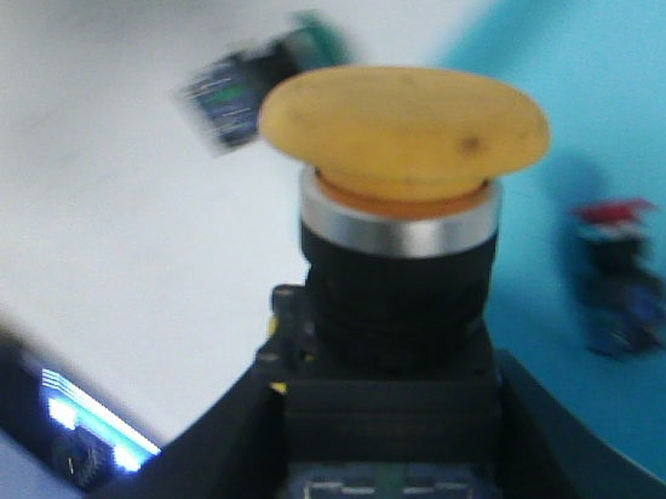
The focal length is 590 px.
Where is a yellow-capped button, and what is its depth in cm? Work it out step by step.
Pixel: (407, 135)
Edges: (259, 128), (548, 141)
Apparent span = √((548 - 259)² + (141 - 128)²) = 289 px
Actual span ≈ 3.9 cm
Depth = focal length · actual span / apparent span = 590 · 3.9 / 289 = 8.0 cm
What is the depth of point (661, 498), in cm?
6.8
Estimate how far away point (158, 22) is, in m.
0.333
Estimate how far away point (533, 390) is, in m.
0.096
